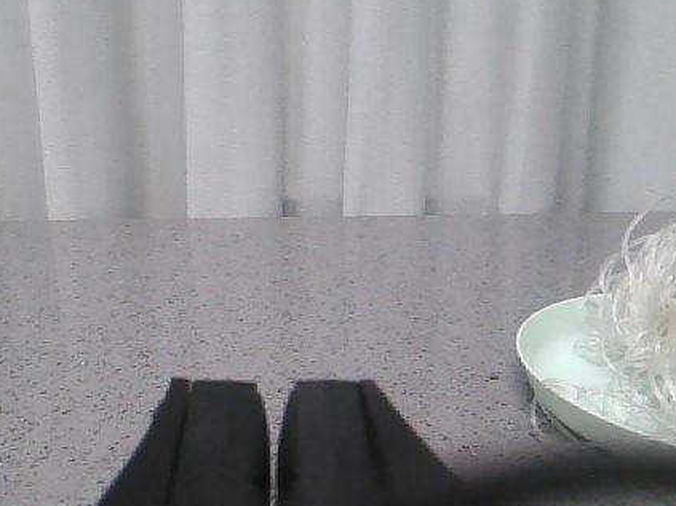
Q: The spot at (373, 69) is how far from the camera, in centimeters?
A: about 70 centimeters
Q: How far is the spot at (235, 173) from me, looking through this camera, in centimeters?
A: about 73 centimeters
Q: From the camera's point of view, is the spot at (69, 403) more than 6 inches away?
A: yes
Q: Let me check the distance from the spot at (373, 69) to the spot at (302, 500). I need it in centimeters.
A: about 64 centimeters
